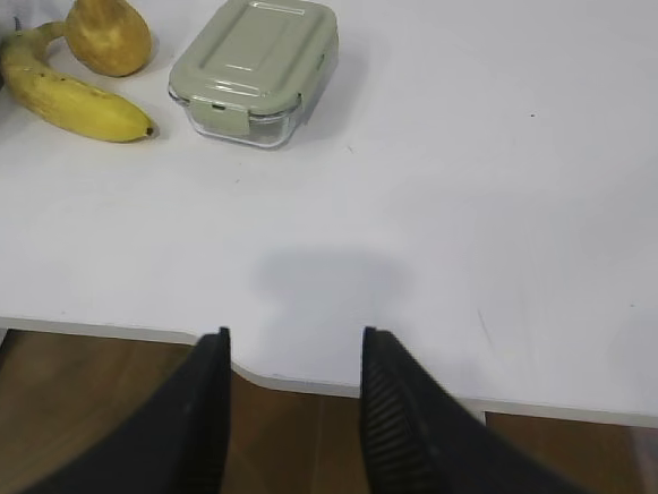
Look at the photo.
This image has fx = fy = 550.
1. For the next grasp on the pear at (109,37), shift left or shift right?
left
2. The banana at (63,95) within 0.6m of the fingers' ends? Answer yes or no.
yes
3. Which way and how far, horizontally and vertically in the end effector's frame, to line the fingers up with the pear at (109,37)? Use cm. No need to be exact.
left by 15cm, up by 4cm
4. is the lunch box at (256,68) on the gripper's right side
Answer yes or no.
no
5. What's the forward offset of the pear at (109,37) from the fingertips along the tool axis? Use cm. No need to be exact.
roughly 41cm
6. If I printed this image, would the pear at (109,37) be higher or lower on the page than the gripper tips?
higher
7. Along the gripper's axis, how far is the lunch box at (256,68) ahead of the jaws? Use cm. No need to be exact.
roughly 34cm
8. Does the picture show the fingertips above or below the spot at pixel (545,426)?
above
